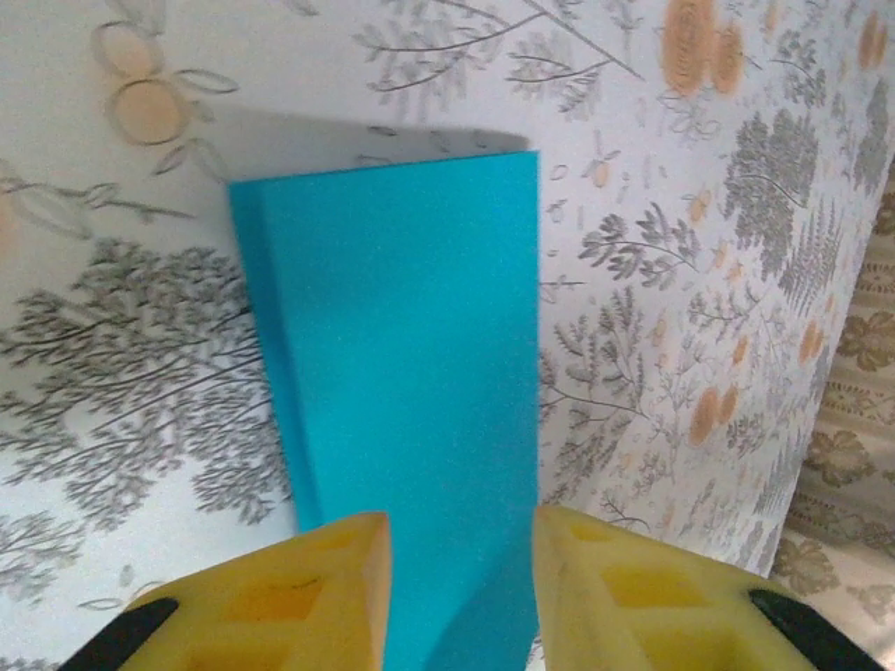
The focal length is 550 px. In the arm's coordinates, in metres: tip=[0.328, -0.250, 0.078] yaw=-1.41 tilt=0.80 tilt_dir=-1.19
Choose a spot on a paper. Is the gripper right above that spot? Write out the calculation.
Paper: pixel (406, 392)
Going straight down, the gripper lands at: (313, 443)
Gap right in the picture ~ 0.028 m
Gap up in the picture ~ 0.005 m
Picture right, in the arm's axes = (cos(yaw), sin(yaw)) = (cos(-1.41), sin(-1.41)) = (0.160, -0.987)
Picture up, in the arm's axes = (-sin(yaw), cos(yaw)) = (0.987, 0.160)
Move = gap right * picture right + gap up * picture up = 0.028 * (0.160, -0.987) + 0.005 * (0.987, 0.160) = (0.009, -0.027) m
New position = tip + move = (0.328, -0.250) + (0.009, -0.027) = (0.337, -0.277) m
Distance to move = sqrt(0.009**2 + (-0.027)**2) = 0.028 m
Lined up (within 0.02 m)? 0.028 >= 0.02, so no
